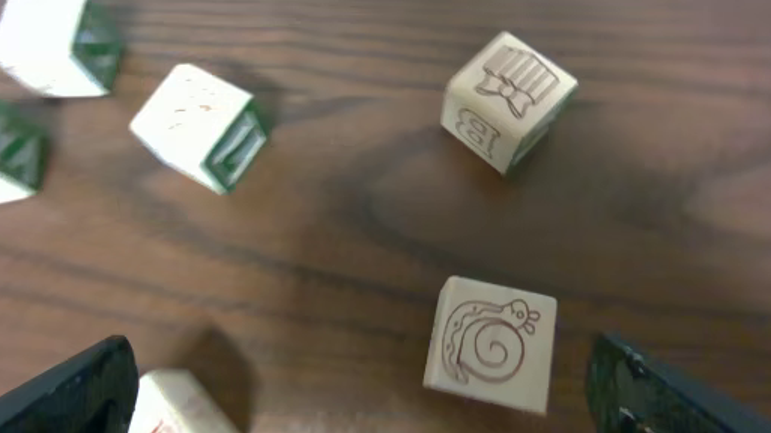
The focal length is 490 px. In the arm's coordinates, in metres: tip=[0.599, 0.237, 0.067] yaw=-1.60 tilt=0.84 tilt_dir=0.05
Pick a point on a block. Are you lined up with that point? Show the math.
Block: at (511, 89)
Going straight down, the gripper lands at: (371, 391)
Offset right in the picture ≈ 0.049 m
Offset up in the picture ≈ 0.091 m
Picture right, in the arm's axes = (cos(yaw), sin(yaw)) = (cos(-1.60), sin(-1.60)) = (-0.029, -1.000)
Picture up, in the arm's axes = (-sin(yaw), cos(yaw)) = (1.000, -0.029)
Move = offset right × picture right + offset up × picture up = 0.049 × (-0.029, -1.000) + 0.091 × (1.000, -0.029) = (0.090, -0.052) m
New position = tip + move = (0.599, 0.237) + (0.090, -0.052) = (0.689, 0.185) m
Distance to move = √(0.090² + (-0.052)²) = 0.104 m
Lined up (within 0.02 m)? 0.104 ≥ 0.02, so no
